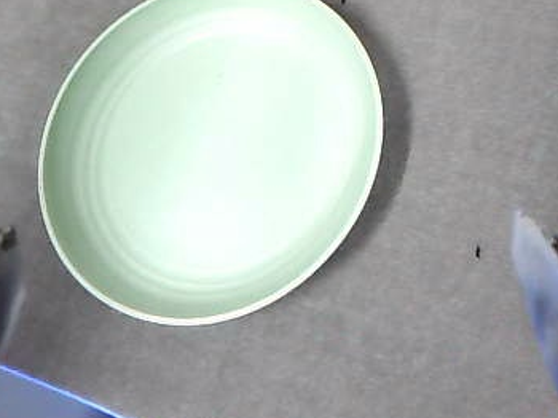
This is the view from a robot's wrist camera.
| the plate located at (211, 150) camera depth | 0.410 m |
| the plate located at (211, 150) breadth | 0.198 m |
